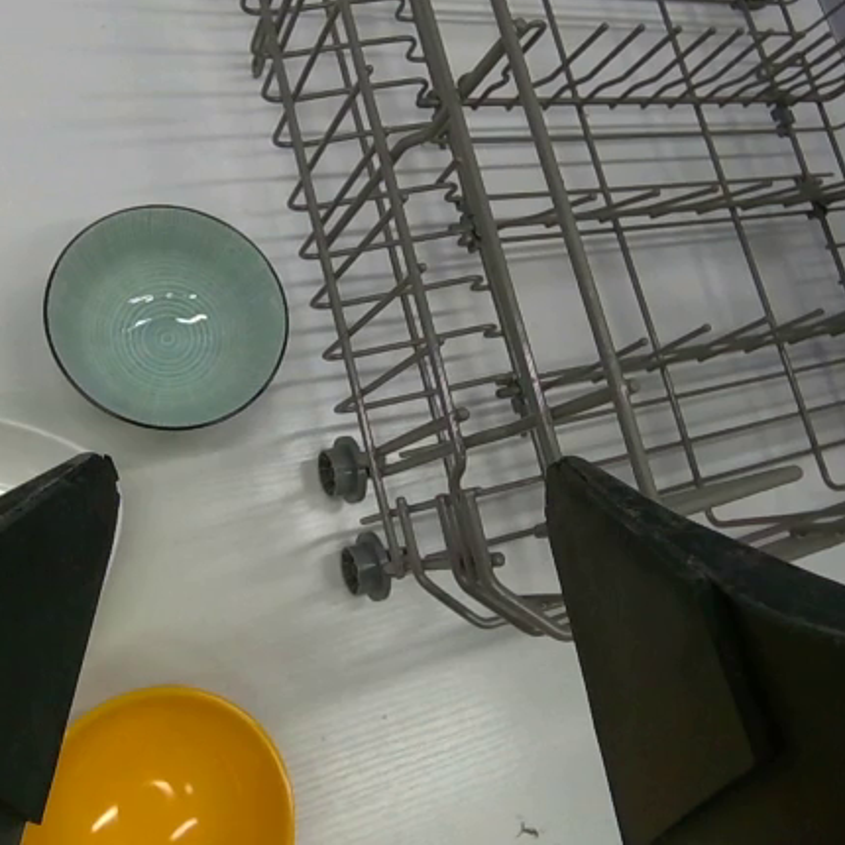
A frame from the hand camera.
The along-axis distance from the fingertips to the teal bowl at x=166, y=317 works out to 7.5in.
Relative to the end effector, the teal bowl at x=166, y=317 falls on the left.
